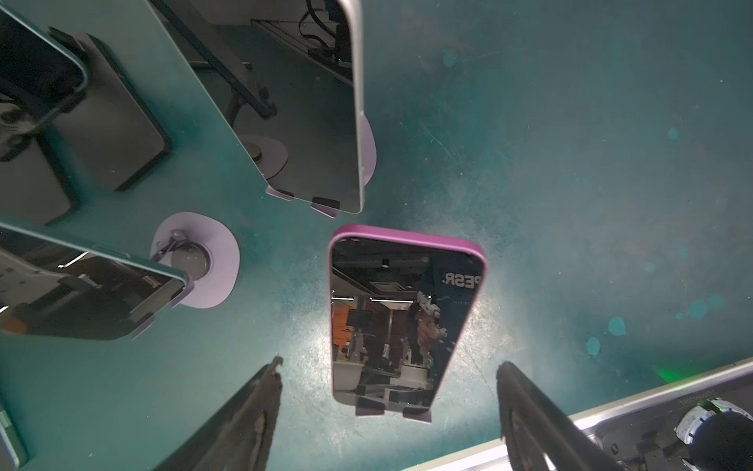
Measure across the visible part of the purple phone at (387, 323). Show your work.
Actual size ≈ 6.8 cm
Endpoints: (331, 316), (460, 334)
Size in pixels = √((460 - 331)² + (334 - 316)²) = 130 px
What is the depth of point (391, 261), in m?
0.115
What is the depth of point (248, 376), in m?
0.256
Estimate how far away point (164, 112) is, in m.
0.236
